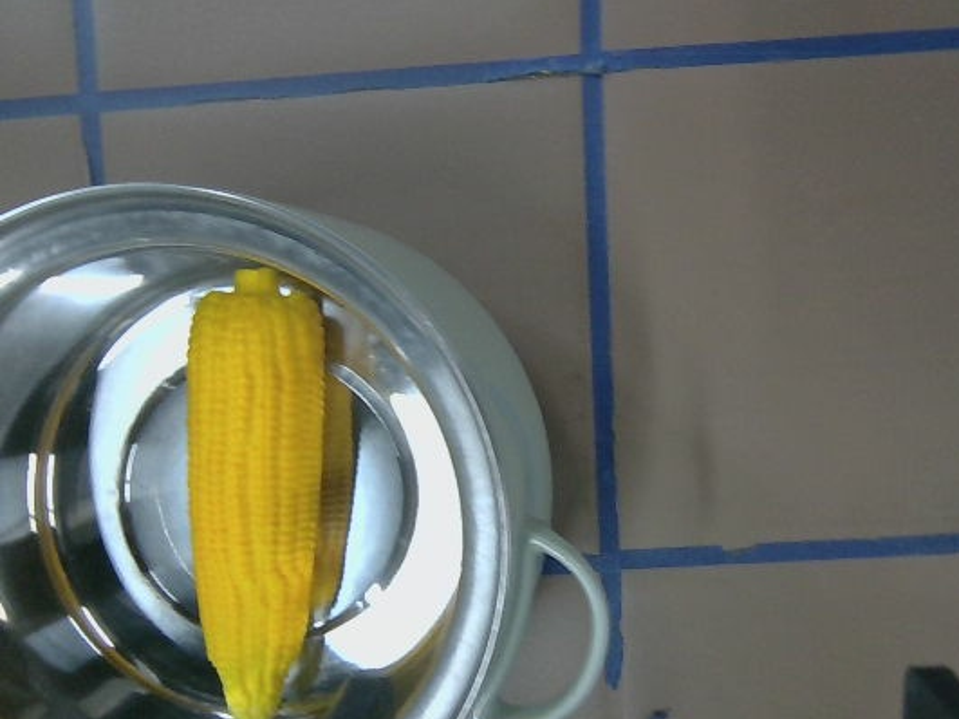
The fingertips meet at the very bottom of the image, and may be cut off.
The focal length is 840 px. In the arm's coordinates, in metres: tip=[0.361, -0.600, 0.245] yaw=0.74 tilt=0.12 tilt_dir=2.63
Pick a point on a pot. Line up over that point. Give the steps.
Pot: at (118, 710)
Spot straight below the gripper: (629, 508)
Error right in the picture ≈ -0.217 m
Error up in the picture ≈ -0.071 m
Picture right, in the arm's axes = (cos(yaw), sin(yaw)) = (cos(0.74), sin(0.74)) = (0.738, 0.674)
Picture up, in the arm's axes = (-sin(yaw), cos(yaw)) = (-0.674, 0.738)
Move = error right × picture right + error up × picture up = -0.217 × (0.738, 0.674) + (-0.071) × (-0.674, 0.738) = (-0.112, -0.199) m
Goal = tip + move = (0.361, -0.600) + (-0.112, -0.199) = (0.249, -0.799) m
Length of the move = √((-0.112)² + (-0.199)²) = 0.228 m
Lined up before the move (within 0.02 m)? 0.228 ≥ 0.02, so no
